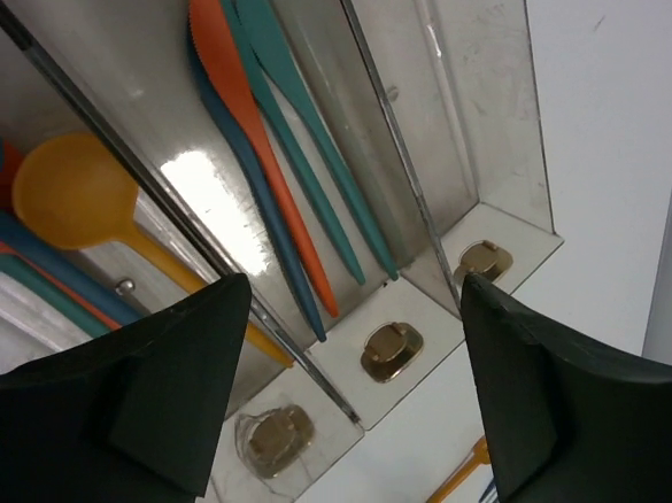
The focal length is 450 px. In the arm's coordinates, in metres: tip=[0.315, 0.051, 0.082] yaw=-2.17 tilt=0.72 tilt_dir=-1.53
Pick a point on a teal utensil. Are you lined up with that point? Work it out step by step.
Teal utensil: pixel (259, 20)
Where the gripper would land if it went straight down: (259, 205)
Error right in the picture ≈ 0.010 m
Error up in the picture ≈ 0.078 m
Picture right, in the arm's axes = (cos(yaw), sin(yaw)) = (cos(-2.17), sin(-2.17)) = (-0.564, -0.826)
Picture up, in the arm's axes = (-sin(yaw), cos(yaw)) = (0.826, -0.564)
Move = error right × picture right + error up × picture up = 0.010 × (-0.564, -0.826) + 0.078 × (0.826, -0.564) = (0.059, -0.052) m
New position = tip + move = (0.315, 0.051) + (0.059, -0.052) = (0.374, -0.001) m
Distance to move = √(0.059² + (-0.052)²) = 0.079 m
Lined up (within 0.02 m)? 0.079 ≥ 0.02, so no
